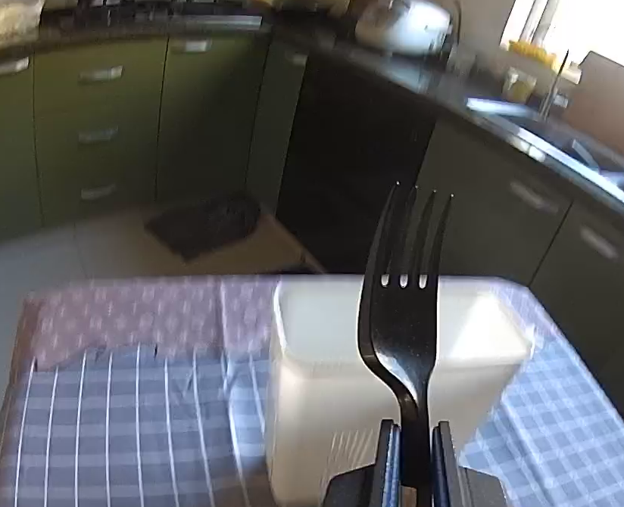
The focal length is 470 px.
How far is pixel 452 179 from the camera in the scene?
1.069 metres

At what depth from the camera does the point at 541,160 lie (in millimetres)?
853

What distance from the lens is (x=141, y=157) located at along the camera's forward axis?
1.667m

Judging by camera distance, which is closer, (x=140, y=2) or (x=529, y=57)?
(x=529, y=57)

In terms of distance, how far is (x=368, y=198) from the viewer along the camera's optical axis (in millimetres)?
1351

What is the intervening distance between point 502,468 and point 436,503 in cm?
32.7

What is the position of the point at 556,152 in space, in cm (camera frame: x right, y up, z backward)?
(53.1, 24.4, -92.8)

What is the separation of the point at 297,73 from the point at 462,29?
64.7cm

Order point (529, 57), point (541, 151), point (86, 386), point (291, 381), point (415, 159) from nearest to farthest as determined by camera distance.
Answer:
point (291, 381)
point (86, 386)
point (541, 151)
point (415, 159)
point (529, 57)

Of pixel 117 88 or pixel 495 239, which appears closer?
pixel 495 239

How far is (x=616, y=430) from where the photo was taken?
39.0 centimetres

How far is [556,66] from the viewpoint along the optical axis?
1287mm

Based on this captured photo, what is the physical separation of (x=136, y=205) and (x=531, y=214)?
1462mm

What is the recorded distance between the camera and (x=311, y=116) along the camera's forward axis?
151.3cm

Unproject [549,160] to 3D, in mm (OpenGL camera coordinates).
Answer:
(479, 209, -866)

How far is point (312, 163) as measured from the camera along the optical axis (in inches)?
61.55

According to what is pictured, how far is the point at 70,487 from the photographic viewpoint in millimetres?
282

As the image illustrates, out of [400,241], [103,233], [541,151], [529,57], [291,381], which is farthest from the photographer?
[103,233]

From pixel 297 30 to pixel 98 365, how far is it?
1.522 meters

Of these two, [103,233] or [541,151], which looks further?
[103,233]

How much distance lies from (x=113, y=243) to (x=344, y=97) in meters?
1.021

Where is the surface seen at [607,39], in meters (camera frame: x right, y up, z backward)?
(0.918, 0.763, -1.208)

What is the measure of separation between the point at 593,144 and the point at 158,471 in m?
1.308
